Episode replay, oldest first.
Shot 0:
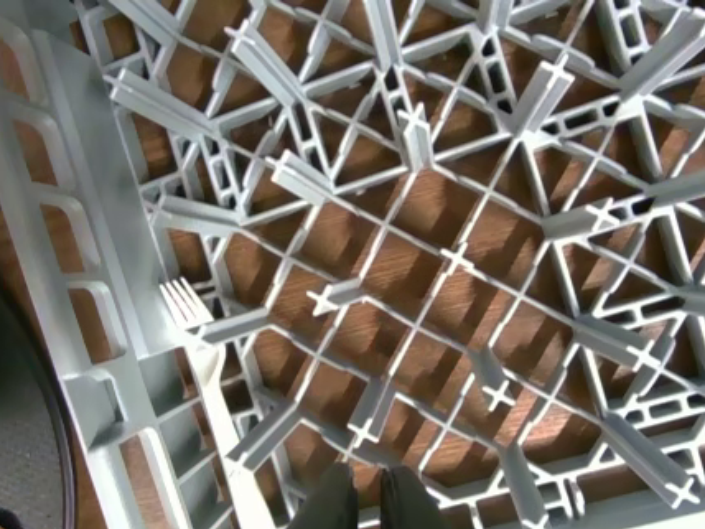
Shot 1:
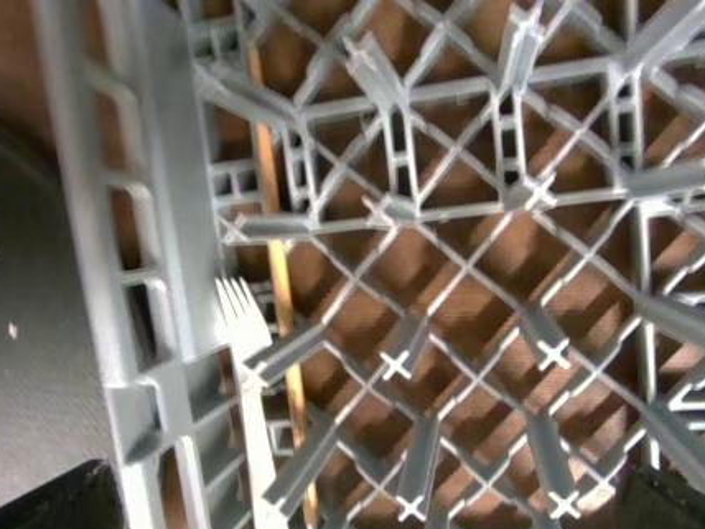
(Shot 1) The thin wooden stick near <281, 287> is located 17 centimeters from the end effector's fingertips.
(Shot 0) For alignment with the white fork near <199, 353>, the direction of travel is left.
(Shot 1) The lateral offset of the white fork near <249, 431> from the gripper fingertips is 6 centimeters to the left.
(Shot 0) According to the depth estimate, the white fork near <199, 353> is 27 centimeters from the camera.
